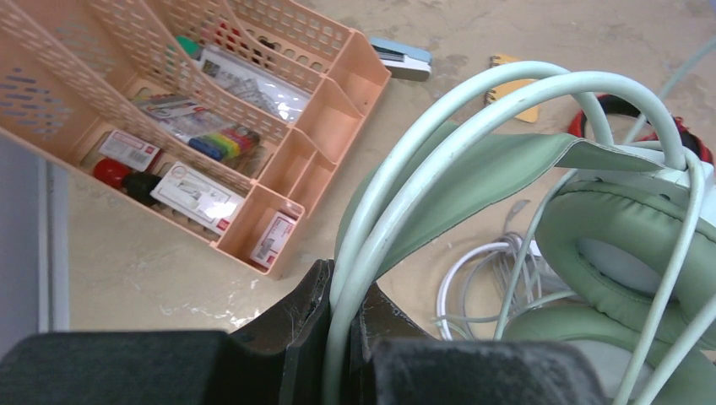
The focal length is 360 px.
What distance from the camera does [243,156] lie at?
474 millimetres

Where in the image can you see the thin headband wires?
[439, 127]

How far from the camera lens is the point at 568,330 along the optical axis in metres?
0.210

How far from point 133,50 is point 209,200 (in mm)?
210

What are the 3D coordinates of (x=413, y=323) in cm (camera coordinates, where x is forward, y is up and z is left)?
(8.6, -2.8, -1.2)

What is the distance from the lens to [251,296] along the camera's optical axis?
453 millimetres

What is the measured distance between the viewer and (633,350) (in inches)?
7.66

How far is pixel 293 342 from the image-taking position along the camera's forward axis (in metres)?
0.068

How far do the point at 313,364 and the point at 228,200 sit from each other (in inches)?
15.45

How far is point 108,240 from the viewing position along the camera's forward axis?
1.496ft

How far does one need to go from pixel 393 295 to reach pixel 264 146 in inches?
10.54

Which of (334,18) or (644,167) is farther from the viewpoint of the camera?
(334,18)

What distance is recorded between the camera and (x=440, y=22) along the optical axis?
1.975 feet

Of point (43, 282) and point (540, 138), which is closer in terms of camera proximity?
point (540, 138)

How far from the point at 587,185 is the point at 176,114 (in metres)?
0.445

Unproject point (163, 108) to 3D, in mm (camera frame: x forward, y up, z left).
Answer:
(442, 120, 246)

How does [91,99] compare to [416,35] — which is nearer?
[91,99]

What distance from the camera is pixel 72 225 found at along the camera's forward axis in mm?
457
